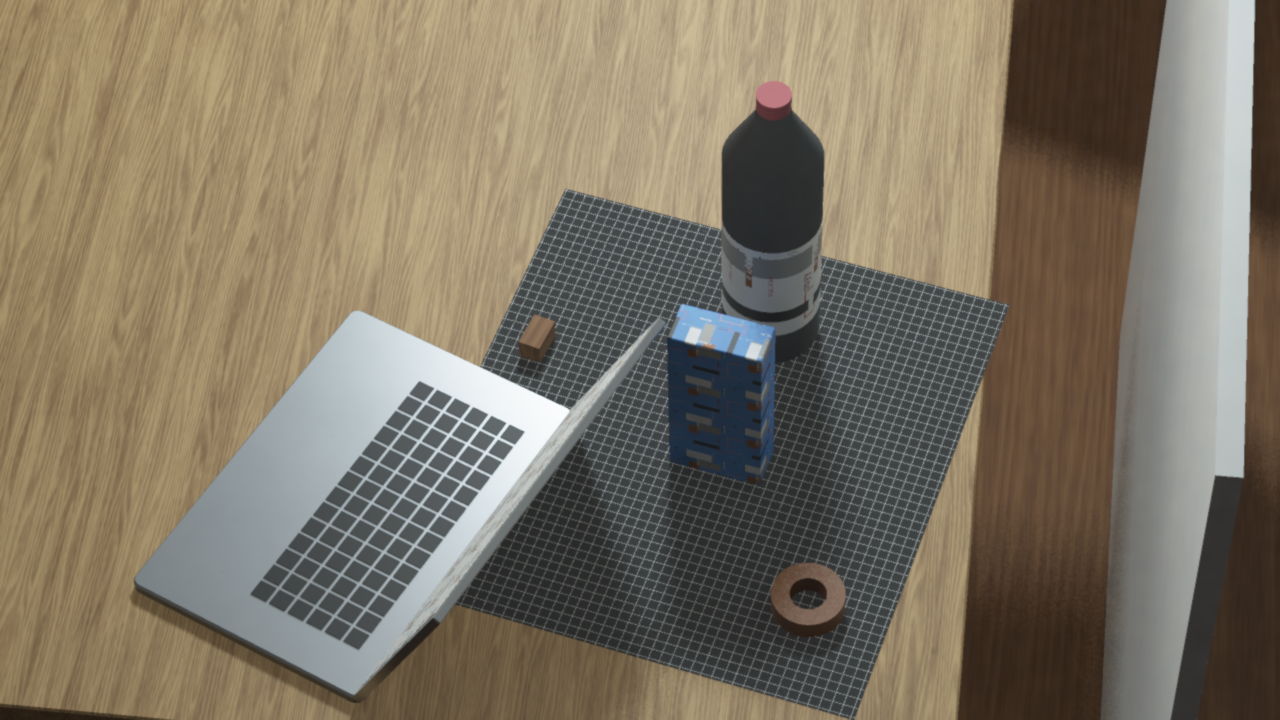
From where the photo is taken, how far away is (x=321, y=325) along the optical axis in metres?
3.292

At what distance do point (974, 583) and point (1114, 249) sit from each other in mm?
522

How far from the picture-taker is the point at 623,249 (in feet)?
10.955

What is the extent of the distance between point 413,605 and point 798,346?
0.430 m

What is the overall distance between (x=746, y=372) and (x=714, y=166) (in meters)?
0.396

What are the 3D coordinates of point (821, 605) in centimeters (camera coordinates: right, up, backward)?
(15.3, -20.7, -307.4)

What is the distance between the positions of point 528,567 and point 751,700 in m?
0.233

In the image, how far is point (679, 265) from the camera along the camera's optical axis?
3.326 metres

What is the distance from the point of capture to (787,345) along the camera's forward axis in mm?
3239

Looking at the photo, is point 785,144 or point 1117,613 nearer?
point 785,144

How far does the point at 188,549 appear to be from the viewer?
3.130m

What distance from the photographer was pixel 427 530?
3137 millimetres

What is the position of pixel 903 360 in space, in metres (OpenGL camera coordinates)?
(0.235, 0.000, -3.255)

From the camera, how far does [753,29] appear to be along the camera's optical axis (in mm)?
3503

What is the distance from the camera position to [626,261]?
10.926 feet

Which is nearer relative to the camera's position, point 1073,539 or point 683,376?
point 683,376

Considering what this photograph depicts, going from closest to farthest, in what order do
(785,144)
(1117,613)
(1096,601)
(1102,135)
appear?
(785,144)
(1117,613)
(1096,601)
(1102,135)
